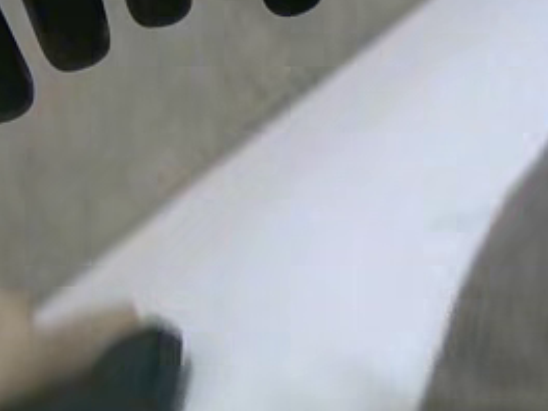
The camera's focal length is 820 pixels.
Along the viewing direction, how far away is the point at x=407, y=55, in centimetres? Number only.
65.8
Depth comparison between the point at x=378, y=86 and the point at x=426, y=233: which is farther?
point at x=378, y=86
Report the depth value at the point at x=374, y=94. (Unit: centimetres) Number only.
62.8
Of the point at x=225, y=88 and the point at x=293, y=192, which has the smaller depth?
point at x=293, y=192
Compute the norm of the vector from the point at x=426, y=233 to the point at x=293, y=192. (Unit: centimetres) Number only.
16.5
